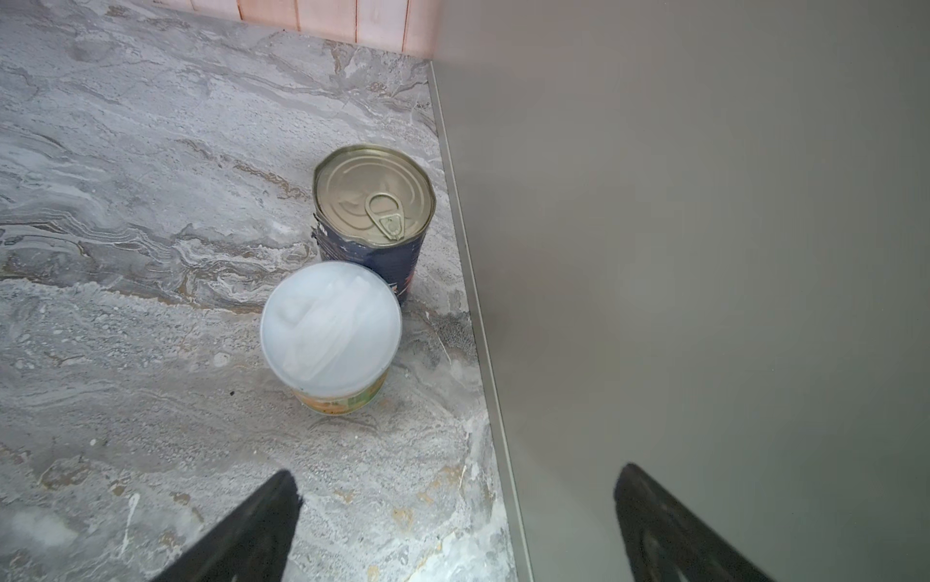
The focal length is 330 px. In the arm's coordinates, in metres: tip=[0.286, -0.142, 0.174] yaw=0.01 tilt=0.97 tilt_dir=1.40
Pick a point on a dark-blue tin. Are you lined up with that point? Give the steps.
Dark-blue tin: pixel (375, 211)
Going straight down, the gripper lands at: (393, 487)
Gap right in the picture ≈ -0.034 m
Gap up in the picture ≈ 0.137 m
Picture right, in the arm's axes = (cos(yaw), sin(yaw)) = (cos(0.01), sin(0.01)) = (1.000, 0.010)
Picture up, in the arm's axes = (-sin(yaw), cos(yaw)) = (-0.010, 1.000)
Move = gap right × picture right + gap up × picture up = -0.034 × (1.000, 0.010) + 0.137 × (-0.010, 1.000) = (-0.035, 0.137) m
New position = tip + move = (0.286, -0.142) + (-0.035, 0.137) = (0.251, -0.005) m
Distance to move = √((-0.035)² + 0.137²) = 0.141 m
Lined up (within 0.02 m)? 0.141 ≥ 0.02, so no
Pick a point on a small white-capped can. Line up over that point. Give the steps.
Small white-capped can: pixel (332, 327)
Going straight down, the gripper lands at: (393, 487)
Gap right in the picture ≈ -0.048 m
Gap up in the picture ≈ 0.074 m
Picture right, in the arm's axes = (cos(yaw), sin(yaw)) = (cos(0.01), sin(0.01)) = (1.000, 0.010)
Picture up, in the arm's axes = (-sin(yaw), cos(yaw)) = (-0.010, 1.000)
Move = gap right × picture right + gap up × picture up = -0.048 × (1.000, 0.010) + 0.074 × (-0.010, 1.000) = (-0.049, 0.074) m
New position = tip + move = (0.286, -0.142) + (-0.049, 0.074) = (0.237, -0.068) m
Distance to move = √((-0.049)² + 0.074²) = 0.089 m
Lined up before moving (within 0.02 m)? 0.089 ≥ 0.02, so no
